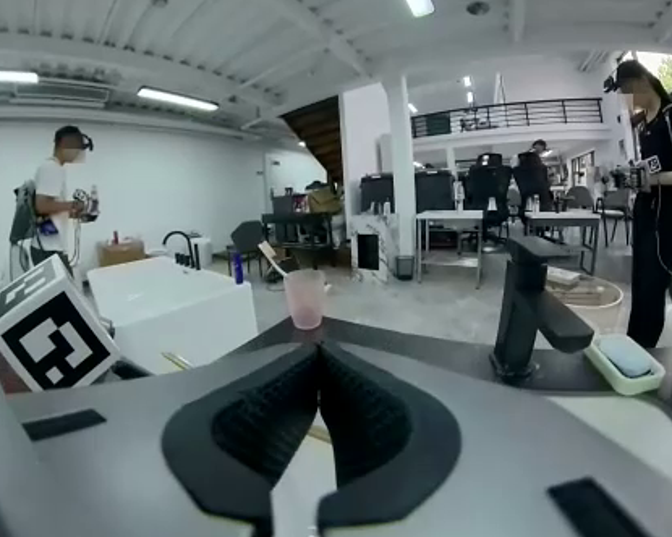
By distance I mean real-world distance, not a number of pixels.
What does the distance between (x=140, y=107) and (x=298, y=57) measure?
3.270m

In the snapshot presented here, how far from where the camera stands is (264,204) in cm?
590.6

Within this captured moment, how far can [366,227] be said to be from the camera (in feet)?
9.893

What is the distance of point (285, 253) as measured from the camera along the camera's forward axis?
4393 mm

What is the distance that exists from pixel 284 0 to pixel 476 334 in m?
3.368

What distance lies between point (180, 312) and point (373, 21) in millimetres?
3283

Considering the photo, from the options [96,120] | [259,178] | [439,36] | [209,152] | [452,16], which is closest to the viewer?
[452,16]

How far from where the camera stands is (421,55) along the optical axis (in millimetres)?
2423

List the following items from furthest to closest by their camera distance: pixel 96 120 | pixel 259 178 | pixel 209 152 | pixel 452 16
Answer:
pixel 259 178
pixel 209 152
pixel 96 120
pixel 452 16

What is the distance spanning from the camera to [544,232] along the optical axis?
2674 mm

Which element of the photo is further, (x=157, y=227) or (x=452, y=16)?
(x=157, y=227)

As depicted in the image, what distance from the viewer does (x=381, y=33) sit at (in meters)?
2.086

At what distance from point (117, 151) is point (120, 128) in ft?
1.411

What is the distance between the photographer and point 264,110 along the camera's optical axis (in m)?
3.819

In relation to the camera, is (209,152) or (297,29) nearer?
(297,29)

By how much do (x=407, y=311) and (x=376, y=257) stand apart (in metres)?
0.894

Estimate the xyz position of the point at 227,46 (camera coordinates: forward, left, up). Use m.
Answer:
(2.027, 1.304, 2.648)

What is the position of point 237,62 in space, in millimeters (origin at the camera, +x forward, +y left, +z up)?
(2425, 1335, 2765)

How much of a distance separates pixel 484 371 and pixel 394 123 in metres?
3.365

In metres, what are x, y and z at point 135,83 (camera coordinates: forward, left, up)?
(2.291, 3.018, 2.641)

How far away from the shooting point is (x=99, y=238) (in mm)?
3155

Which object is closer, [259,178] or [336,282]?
[336,282]

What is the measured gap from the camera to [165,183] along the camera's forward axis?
12.840ft
